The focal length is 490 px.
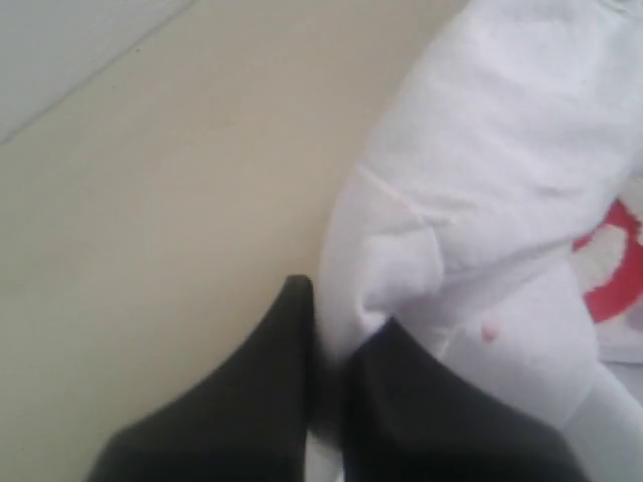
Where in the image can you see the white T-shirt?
(482, 151)

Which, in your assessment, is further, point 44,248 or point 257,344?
point 44,248

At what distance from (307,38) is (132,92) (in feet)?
0.376

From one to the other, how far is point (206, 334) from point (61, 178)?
0.143 m

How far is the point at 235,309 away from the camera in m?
0.245

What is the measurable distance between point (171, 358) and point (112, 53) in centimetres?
18.3

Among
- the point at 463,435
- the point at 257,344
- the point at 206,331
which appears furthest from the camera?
the point at 206,331

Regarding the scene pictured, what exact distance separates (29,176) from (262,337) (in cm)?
27.7

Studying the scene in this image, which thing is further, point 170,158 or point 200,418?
point 170,158

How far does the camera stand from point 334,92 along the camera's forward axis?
27.5cm

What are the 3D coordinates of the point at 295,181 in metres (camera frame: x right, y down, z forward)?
(-0.013, -0.020, 0.261)

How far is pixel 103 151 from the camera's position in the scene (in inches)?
11.90

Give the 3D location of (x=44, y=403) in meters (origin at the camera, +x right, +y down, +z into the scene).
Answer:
(-0.140, 0.094, 0.254)

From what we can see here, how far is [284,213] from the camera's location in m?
0.256

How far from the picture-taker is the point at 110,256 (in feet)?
0.902

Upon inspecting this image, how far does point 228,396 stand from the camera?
73mm

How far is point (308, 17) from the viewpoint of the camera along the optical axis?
0.298 meters

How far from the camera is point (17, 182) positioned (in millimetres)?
311
